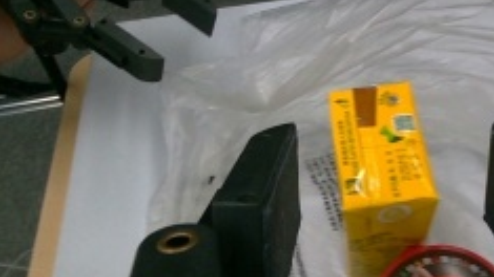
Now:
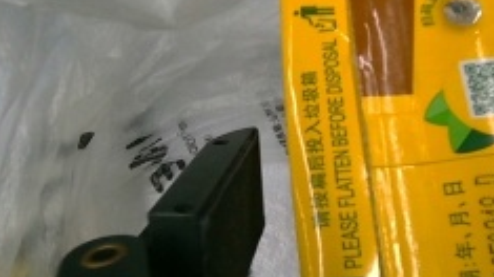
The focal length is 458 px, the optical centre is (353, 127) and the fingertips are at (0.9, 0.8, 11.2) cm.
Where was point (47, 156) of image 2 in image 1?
[196, 185]
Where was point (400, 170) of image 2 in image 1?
[371, 148]
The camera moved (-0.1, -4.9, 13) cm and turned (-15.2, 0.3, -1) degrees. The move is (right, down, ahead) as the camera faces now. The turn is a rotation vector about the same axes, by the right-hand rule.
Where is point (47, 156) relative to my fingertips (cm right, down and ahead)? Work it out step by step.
In image 1: (196, 185)
Lens distortion: small
Without the rotation = (196, 185) rotated by (15.2, -0.3, 1) degrees = (193, 60)
Parallax in x = 193 − 47 = 146 px
Pixels from centre = 193 − 353 = -160 px
Depth = (focal length × move right − pixels from centre × move ahead) ÷ parallax = (458 × (-0.1) − (-160) × 13) ÷ 146 = (-45.8 − (-2080)) ÷ 146 = 2034.2 ÷ 146 = 13.9 cm
Right of the camera = (x − centre x) × depth ÷ focal length = (47 − 353) × 13.9 ÷ 458 = -9.3 cm
Down from the camera = (y − centre y) × depth ÷ focal length = (156 − 127) × 13.9 ÷ 458 = 0.9 cm
Offset = (right, down, depth) − fingertips = (-9.3, 0.9, 13.9) − (0.9, 0.8, 11.2) = (-10.2, 0.1, 2.7) cm
Between the fingers? no
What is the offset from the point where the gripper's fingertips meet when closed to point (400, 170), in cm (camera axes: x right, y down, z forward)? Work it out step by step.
In image 1: (371, 148)
Lens distortion: small
Without the rotation = (371, 148) rotated by (15.2, -0.3, 1) degrees = (370, 25)
Parallax in y = 25 − 170 = -145 px
Pixels from centre = 25 − 127 = -102 px
Depth = (focal length × move down − pixels from centre × move ahead) ÷ parallax = (458 × (-4.9) − (-102) × 13) ÷ (-145) = (-2244.2 − (-1326)) ÷ (-145) = -918.2 ÷ (-145) = 6.3 cm
Right of the camera = (x − centre x) × depth ÷ focal length = (400 − 353) × 6.3 ÷ 458 = 0.6 cm
Down from the camera = (y − centre y) × depth ÷ focal length = (170 − 127) × 6.3 ÷ 458 = 0.6 cm
Offset = (right, down, depth) − fingertips = (0.6, 0.6, 6.3) − (0.9, 0.8, 11.2) = (-0.3, -0.2, -4.9) cm
Between the fingers? maybe
